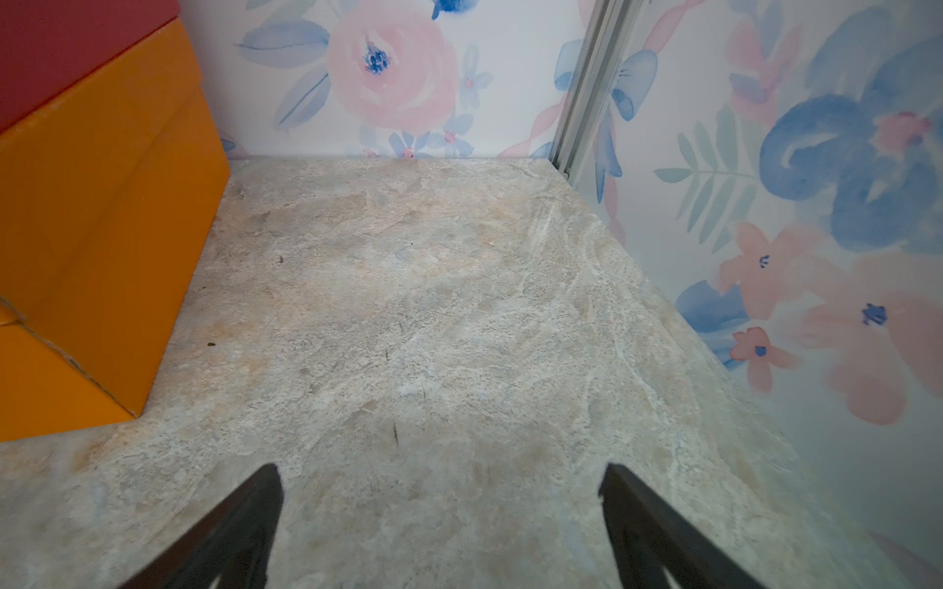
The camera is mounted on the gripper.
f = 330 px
Input: What's the approach-axis offset to the orange box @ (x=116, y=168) from the fingertips? Answer in a sentence.
Output: The orange box lies ahead of the gripper tips, along the gripper axis, by 115 mm.
Input: How should I move, left or right, to get my gripper in line with the orange box? Answer in a sentence.
Output: Relative to the end effector, the orange box falls on the left.
Input: how about the orange box, up or down from the gripper's centerline in the gripper cam? Answer in a sentence.
Output: In the gripper's camera frame, the direction toward the orange box is up.
